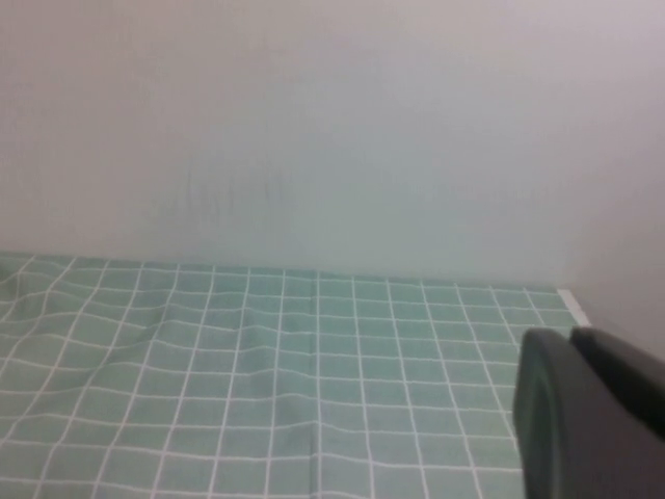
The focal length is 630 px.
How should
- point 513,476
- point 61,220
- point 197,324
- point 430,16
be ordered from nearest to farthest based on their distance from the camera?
point 513,476
point 430,16
point 197,324
point 61,220

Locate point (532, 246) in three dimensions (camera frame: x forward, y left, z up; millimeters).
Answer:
(840, -278, 13)

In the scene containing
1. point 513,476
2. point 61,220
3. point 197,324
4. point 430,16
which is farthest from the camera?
point 61,220

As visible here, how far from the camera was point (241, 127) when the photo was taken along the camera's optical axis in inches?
29.46

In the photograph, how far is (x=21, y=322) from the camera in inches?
29.01

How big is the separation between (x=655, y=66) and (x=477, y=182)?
228 mm

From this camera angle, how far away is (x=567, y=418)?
6.8 cm

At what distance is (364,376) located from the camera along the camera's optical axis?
2.250ft

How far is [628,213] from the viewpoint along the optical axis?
80.9 centimetres

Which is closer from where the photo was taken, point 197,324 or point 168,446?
point 168,446

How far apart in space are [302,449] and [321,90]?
39.4 centimetres

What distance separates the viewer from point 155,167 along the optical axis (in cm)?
78.4

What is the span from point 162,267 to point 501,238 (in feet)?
1.499

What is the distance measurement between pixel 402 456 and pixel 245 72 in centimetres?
44.3

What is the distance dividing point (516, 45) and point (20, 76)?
55.7cm

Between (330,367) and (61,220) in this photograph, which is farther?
(61,220)

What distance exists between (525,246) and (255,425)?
0.442 m

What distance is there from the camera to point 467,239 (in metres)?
0.836

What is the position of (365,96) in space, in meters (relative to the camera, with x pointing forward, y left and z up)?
(0.723, -0.047, 0.185)

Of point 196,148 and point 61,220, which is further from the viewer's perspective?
point 61,220

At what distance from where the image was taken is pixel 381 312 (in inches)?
31.46

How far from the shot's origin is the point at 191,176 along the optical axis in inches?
31.10

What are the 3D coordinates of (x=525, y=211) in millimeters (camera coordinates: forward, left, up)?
(810, -258, 58)
